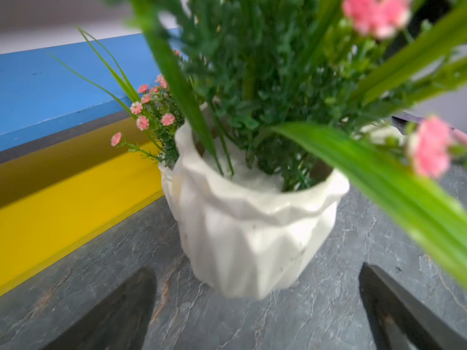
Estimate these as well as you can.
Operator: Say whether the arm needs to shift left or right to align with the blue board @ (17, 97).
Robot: left
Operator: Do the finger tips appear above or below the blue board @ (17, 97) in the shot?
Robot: below
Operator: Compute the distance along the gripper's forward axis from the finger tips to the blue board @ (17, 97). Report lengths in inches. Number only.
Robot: 5.1
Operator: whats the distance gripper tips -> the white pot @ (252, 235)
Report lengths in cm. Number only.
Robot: 2.5
